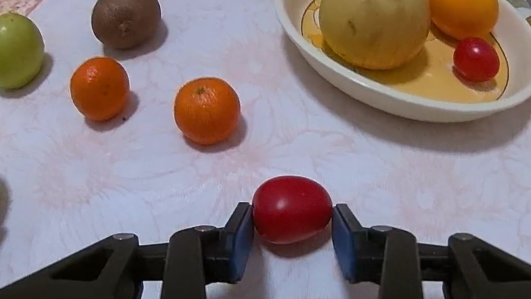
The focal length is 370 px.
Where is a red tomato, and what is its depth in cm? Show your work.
Pixel: (291, 208)
Edges: (292, 176), (292, 242)
Size in pixels = 242 − 176 = 66 px
Actual size ≈ 2.6 cm
Depth = focal length × actual size / size in pixels = 370 × 2.6 / 66 = 14.6 cm
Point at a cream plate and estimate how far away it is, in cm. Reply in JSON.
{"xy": [441, 102], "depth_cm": 18.0}
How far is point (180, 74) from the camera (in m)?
0.238
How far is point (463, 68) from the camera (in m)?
0.230
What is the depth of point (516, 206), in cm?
17.9
